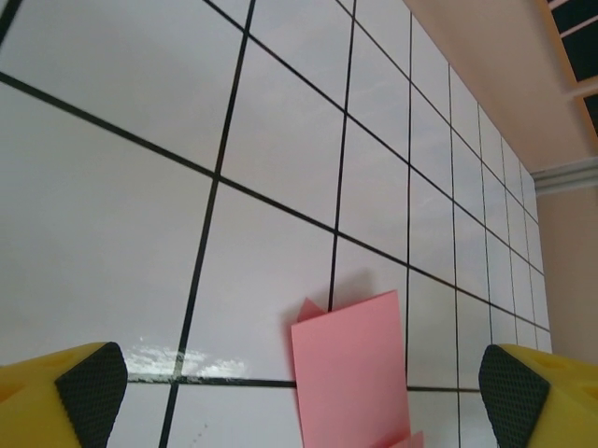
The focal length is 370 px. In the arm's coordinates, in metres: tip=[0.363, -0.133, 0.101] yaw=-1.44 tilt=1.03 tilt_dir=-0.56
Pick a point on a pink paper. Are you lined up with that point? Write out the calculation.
Pink paper: at (348, 349)
Where the gripper would land, going straight down: (144, 346)
Error right in the picture ≈ 0.133 m
Error up in the picture ≈ -0.006 m
Picture right, in the arm's axes = (cos(yaw), sin(yaw)) = (cos(-1.44), sin(-1.44)) = (0.130, -0.991)
Picture up, in the arm's axes = (-sin(yaw), cos(yaw)) = (0.991, 0.130)
Move = error right × picture right + error up × picture up = 0.133 × (0.130, -0.991) + (-0.006) × (0.991, 0.130) = (0.011, -0.133) m
Target = tip + move = (0.363, -0.133) + (0.011, -0.133) = (0.374, -0.266) m
Length of the move = √(0.011² + (-0.133)²) = 0.133 m
Lined up (within 0.02 m)? 0.133 ≥ 0.02, so no
